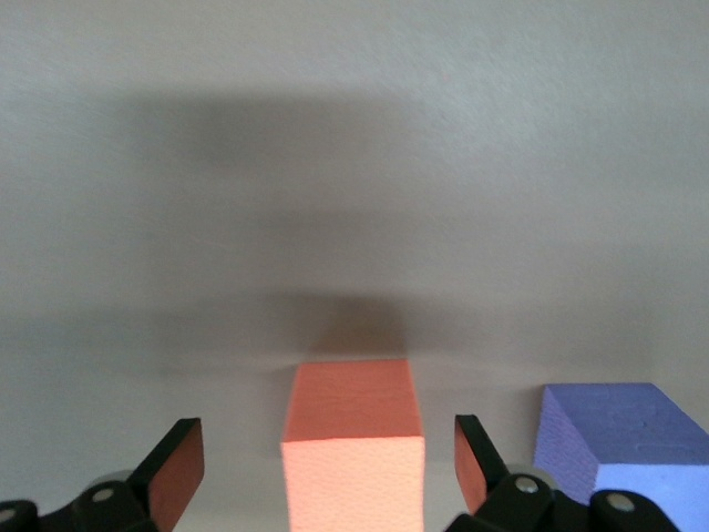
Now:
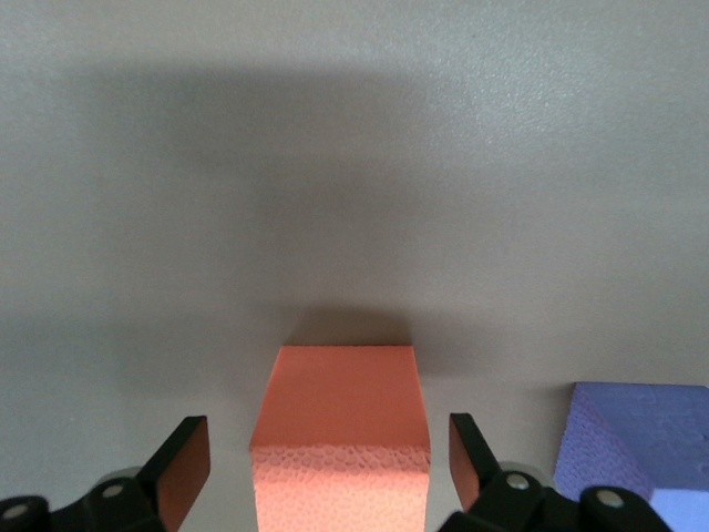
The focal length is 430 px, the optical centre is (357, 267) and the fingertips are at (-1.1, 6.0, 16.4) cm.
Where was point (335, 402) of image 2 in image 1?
[346, 406]
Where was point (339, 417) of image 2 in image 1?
[351, 417]
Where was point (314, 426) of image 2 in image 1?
[331, 424]
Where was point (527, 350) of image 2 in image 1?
[503, 358]
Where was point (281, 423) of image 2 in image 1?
[305, 422]
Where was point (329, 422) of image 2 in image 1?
[343, 421]
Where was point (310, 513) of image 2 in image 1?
[331, 496]
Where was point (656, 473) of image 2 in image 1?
[602, 453]
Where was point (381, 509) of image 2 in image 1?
[387, 490]
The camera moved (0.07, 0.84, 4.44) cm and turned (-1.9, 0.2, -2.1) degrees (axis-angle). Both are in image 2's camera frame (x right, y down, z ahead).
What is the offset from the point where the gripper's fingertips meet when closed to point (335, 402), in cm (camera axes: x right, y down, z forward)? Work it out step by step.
In image 1: (346, 406)
Lens distortion: small
Without the rotation = (346, 406) rotated by (1.9, -0.2, 2.1) degrees = (340, 390)
Parallax in y = 390 − 402 = -12 px
Pixels from centre = 390 − 267 = 123 px
Depth = (focal length × move down − pixels from centre × move ahead) / parallax = (430 × 0.84 − 123 × 4.44) / (-12) = (361.2 − 546.12) / (-12) = -184.92 / (-12) = 15.4 cm
Right of the camera = (x − centre x) × depth / focal length = (335 − 357) × 15.4 / 430 = -0.8 cm
Down from the camera = (y − centre y) × depth / focal length = (402 − 267) × 15.4 / 430 = 4.8 cm
Offset = (right, down, depth) − fingertips = (-0.8, 4.8, 15.4) − (-1.1, 6.0, 16.4) = (0.3, -1.2, -1.0) cm
Would the fingertips close on that exact spot? maybe
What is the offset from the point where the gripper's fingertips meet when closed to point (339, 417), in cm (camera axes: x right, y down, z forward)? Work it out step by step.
In image 1: (351, 417)
Lens distortion: small
Without the rotation = (351, 417) rotated by (1.9, -0.2, 2.1) degrees = (344, 401)
Parallax in y = 401 − 417 = -16 px
Pixels from centre = 401 − 267 = 134 px
Depth = (focal length × move down − pixels from centre × move ahead) / parallax = (430 × 0.84 − 134 × 4.44) / (-16) = (361.2 − 594.96) / (-16) = -233.76 / (-16) = 14.6 cm
Right of the camera = (x − centre x) × depth / focal length = (339 − 357) × 14.6 / 430 = -0.6 cm
Down from the camera = (y − centre y) × depth / focal length = (417 − 267) × 14.6 / 430 = 5.1 cm
Offset = (right, down, depth) − fingertips = (-0.6, 5.1, 14.6) − (-1.1, 6.0, 16.4) = (0.5, -0.9, -1.8) cm
Would the fingertips close on that exact spot? maybe
